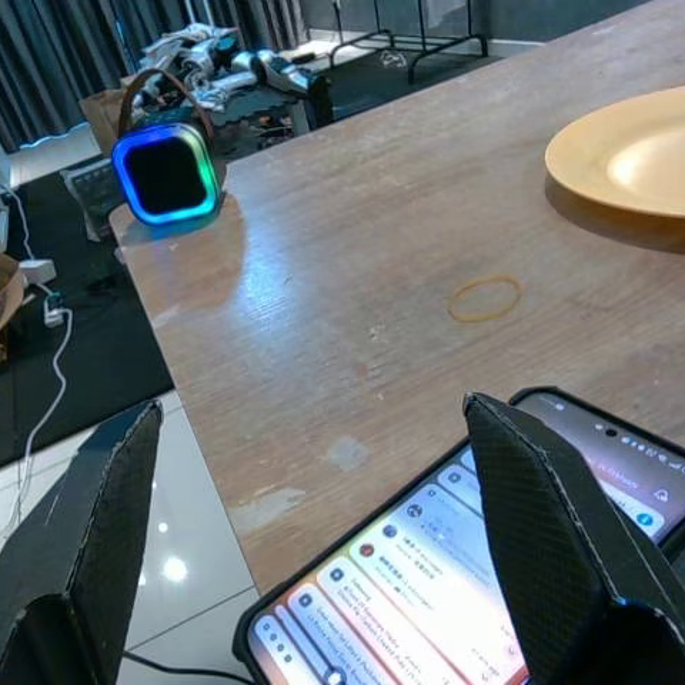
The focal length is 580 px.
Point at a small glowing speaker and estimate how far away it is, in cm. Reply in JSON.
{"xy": [169, 171], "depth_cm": 49.2}
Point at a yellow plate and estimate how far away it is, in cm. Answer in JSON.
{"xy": [641, 156], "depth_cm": 38.8}
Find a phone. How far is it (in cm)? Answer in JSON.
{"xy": [400, 605], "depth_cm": 17.9}
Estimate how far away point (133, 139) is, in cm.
48.2
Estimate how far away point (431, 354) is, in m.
0.290
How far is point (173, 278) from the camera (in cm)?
43.2
